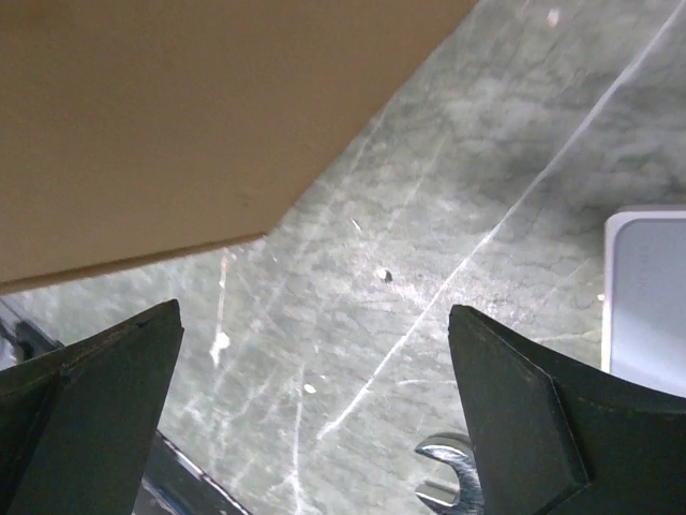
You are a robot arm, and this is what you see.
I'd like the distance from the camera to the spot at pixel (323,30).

Close to 144 mm.

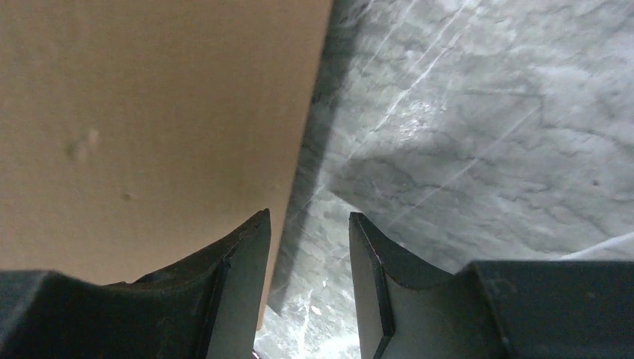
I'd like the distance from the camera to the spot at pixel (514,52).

Close to 92 mm.

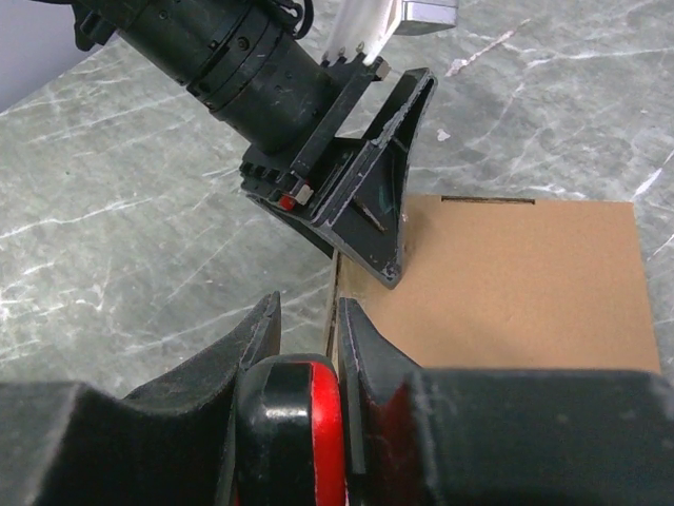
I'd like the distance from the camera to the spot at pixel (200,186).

Close to 400 mm.

